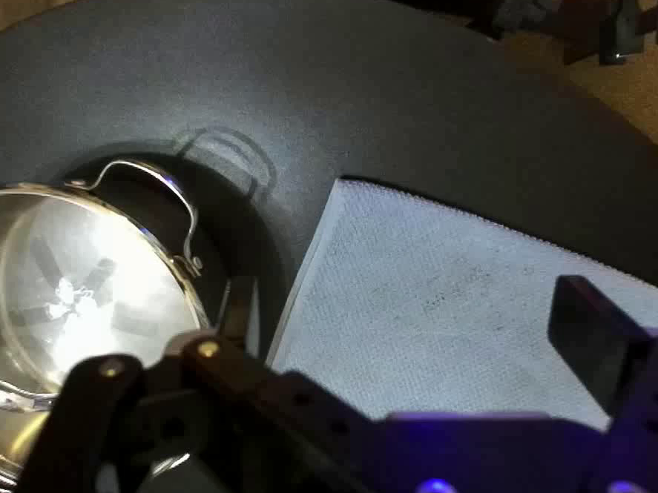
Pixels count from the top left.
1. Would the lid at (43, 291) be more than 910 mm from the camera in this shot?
No.
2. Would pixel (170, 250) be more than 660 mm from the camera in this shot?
No.
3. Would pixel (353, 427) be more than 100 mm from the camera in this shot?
No.
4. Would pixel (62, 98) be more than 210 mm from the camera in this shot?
Yes.
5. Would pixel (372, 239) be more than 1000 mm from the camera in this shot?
No.
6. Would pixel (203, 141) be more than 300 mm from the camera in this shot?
Yes.
